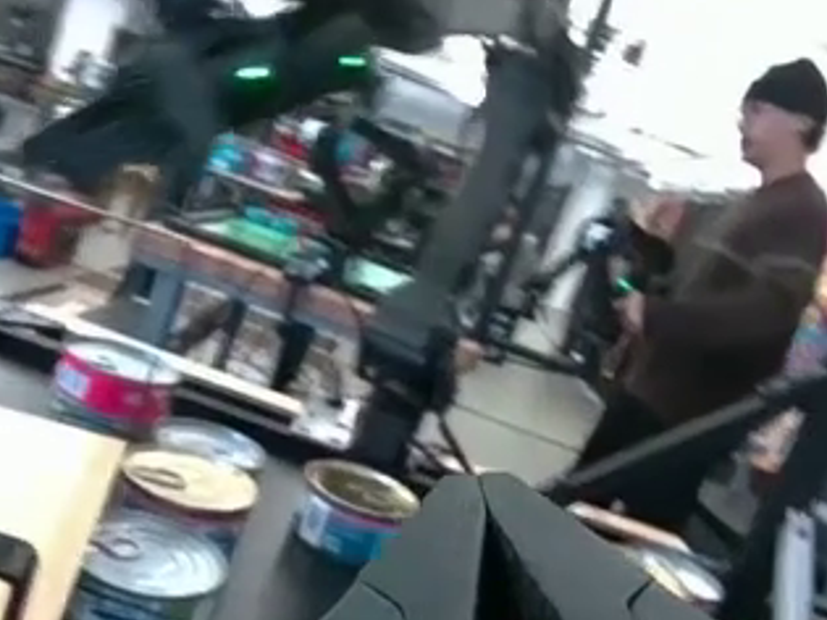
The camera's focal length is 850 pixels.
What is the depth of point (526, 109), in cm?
72.5
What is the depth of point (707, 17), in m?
3.708
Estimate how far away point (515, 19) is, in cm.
65.2
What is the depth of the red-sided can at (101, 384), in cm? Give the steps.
Real size ≈ 8.2 cm
Edges: (57, 372), (168, 402)
Apparent size = √((168 − 57)² + (402 − 372)²) = 115 px
Depth = focal length × real size ÷ apparent size = 850 × 8.2 ÷ 115 = 60.6 cm
